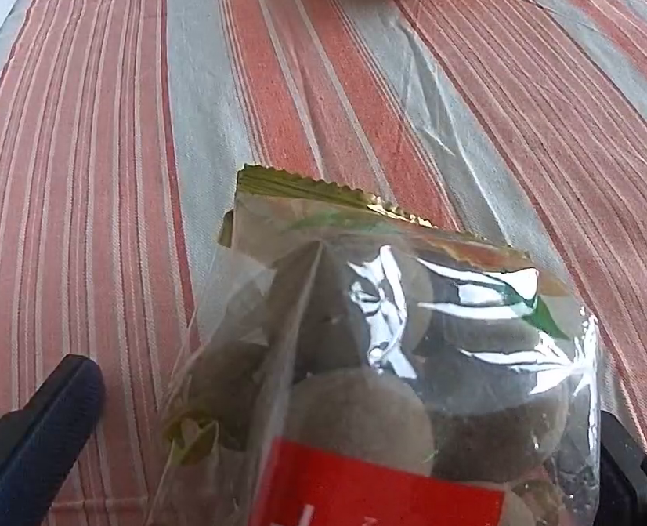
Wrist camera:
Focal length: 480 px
Question: Let me check the distance from the spot at pixel 119,465 to the spot at pixel 472,449. Give it in centimetres. Round it. Write numbers in words.
Answer: Eight centimetres.

Question: Estimate depth: the spot at pixel 160,151. Give it in centimetres. Round it. Write numbers in words.
Answer: Sixteen centimetres.

Question: Tell me how far into the scene the spot at pixel 472,449 sits, measured from the camera. Give it in centimetres. Round it. Write numbers in words.
Answer: Seven centimetres.

Question: Could you work out the distance between the spot at pixel 83,517 and the spot at pixel 611,65? Give it in centimetres. Round it. Write numbers in words.
Answer: Twenty-eight centimetres.

